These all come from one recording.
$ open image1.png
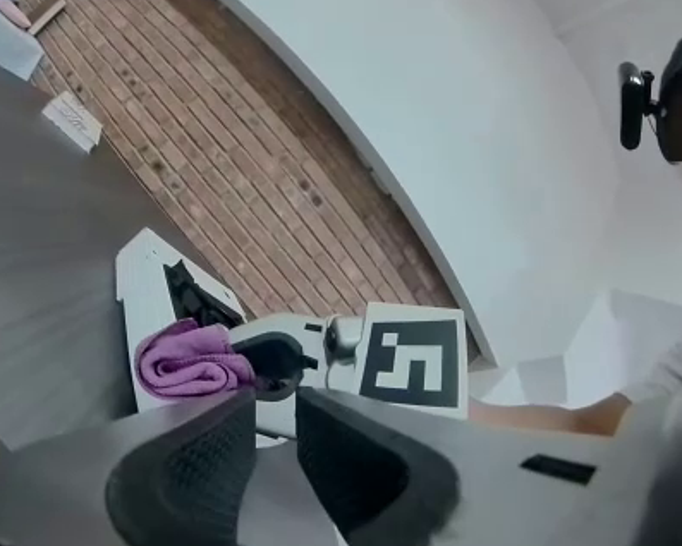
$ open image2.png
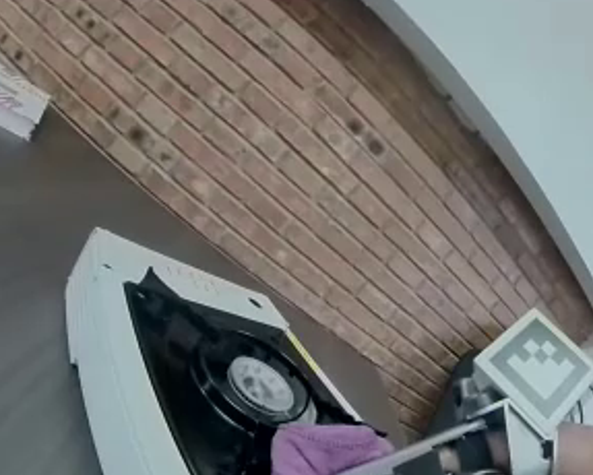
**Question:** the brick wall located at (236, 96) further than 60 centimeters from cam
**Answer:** yes

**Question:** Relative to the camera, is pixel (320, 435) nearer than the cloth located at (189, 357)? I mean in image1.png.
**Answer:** yes

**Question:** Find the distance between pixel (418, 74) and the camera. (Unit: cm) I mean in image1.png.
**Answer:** 81 centimeters

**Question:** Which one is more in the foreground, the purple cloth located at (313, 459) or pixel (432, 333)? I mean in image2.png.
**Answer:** the purple cloth located at (313, 459)

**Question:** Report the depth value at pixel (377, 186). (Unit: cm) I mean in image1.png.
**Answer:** 97 centimeters

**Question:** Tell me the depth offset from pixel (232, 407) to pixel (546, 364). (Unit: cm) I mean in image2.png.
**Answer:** -8 centimeters

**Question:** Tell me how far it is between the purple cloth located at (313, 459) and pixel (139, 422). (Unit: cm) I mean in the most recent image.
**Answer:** 11 centimeters

